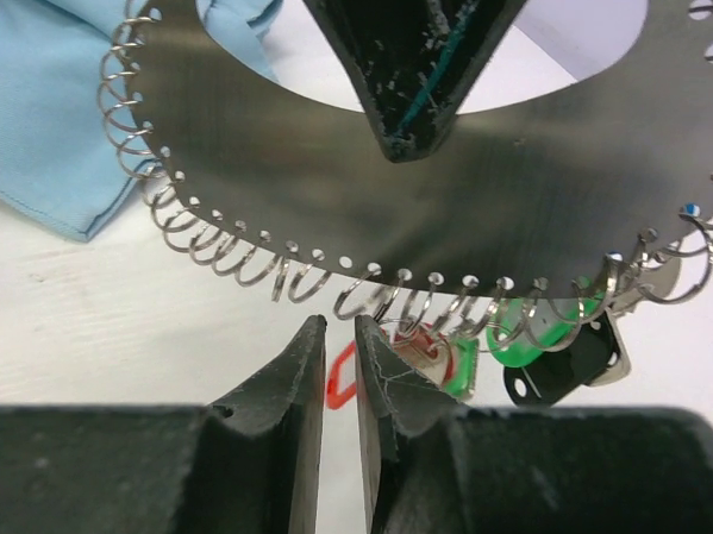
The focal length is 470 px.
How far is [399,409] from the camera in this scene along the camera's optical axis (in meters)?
0.075

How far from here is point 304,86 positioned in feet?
1.340

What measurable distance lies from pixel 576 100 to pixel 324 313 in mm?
179

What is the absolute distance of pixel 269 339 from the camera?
24.0cm

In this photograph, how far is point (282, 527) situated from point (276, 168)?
98mm

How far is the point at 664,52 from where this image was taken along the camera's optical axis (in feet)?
0.334

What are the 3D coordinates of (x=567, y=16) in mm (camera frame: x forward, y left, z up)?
(614, -277, 331)

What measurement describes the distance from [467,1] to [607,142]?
1.94 inches

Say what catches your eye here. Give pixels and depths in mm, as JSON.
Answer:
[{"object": "red tag", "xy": [337, 378], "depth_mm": 236}, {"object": "flat grey metal crescent", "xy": [466, 198], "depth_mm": 126}]

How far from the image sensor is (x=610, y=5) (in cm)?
56.5

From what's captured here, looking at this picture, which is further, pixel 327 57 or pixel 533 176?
pixel 327 57

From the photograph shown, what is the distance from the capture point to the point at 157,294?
0.239m

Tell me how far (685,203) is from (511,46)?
22.82 inches

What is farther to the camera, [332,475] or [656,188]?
[332,475]

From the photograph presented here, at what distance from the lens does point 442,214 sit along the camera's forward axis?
0.130 m

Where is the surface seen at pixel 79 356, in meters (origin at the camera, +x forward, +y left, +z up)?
(0.207, 0.127, -0.041)

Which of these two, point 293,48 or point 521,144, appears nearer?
point 521,144

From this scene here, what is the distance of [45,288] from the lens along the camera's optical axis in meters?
0.223
